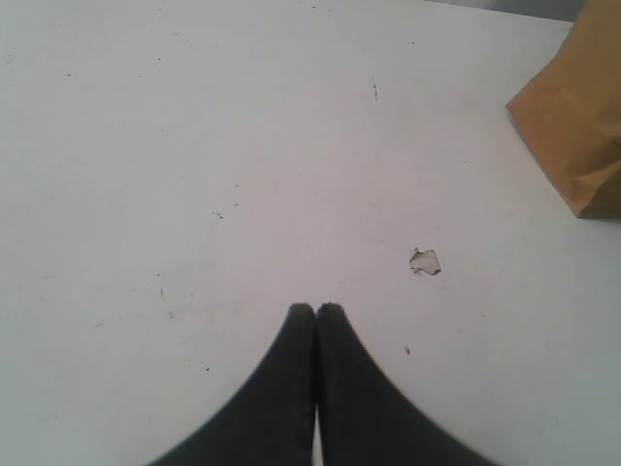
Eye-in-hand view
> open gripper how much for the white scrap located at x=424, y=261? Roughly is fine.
19 mm
